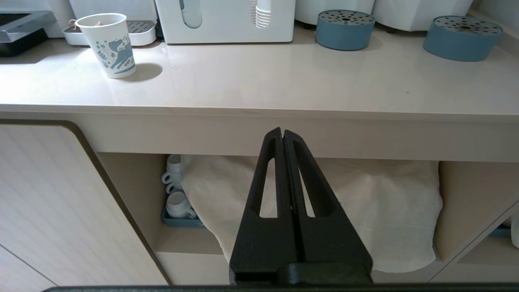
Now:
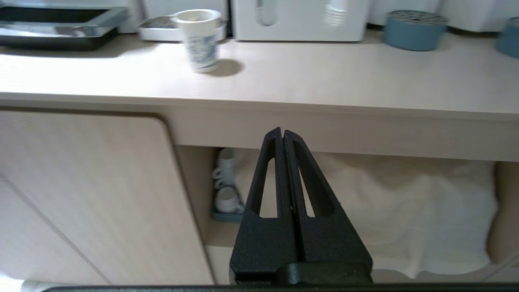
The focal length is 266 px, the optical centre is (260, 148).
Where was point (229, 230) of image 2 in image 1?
[181, 235]
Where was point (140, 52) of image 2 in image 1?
[63, 57]
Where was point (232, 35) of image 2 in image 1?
[162, 39]
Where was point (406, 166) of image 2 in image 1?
[350, 166]
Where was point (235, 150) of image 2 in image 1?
[179, 155]
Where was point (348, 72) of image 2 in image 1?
[268, 74]
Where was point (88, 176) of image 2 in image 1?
[12, 186]
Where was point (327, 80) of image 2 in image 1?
[242, 83]
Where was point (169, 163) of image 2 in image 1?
[91, 171]
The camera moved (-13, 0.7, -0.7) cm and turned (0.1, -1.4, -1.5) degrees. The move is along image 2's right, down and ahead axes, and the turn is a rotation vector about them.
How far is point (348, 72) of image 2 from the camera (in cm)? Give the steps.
Same point in image 1: (268, 74)
Lens distortion: small
Corrected for the turn = (268, 74) rotated by (-0.1, 1.4, 1.5) degrees = (276, 75)
Disparity in x = 276 - 348 = -72 px
Pixels from centre = 276 - 260 = 16 px
Depth = (focal length · move right - pixels from centre · move ahead) / disparity = (266 · (-13) - 16 · (-0.7)) / (-72) = (-3458 - (-11.2)) / (-72) = -3446.8 / (-72) = 47.9 cm
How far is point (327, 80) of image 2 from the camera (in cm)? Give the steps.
Same point in image 1: (242, 83)
Lens distortion: small
Corrected for the turn = (242, 83) rotated by (-0.1, 1.4, 1.5) degrees = (250, 83)
Disparity in x = 250 - 327 = -77 px
Pixels from centre = 250 - 260 = -10 px
Depth = (focal length · move right - pixels from centre · move ahead) / disparity = (266 · (-13) - (-10) · (-0.7)) / (-77) = (-3458 - 7) / (-77) = -3465 / (-77) = 45.0 cm
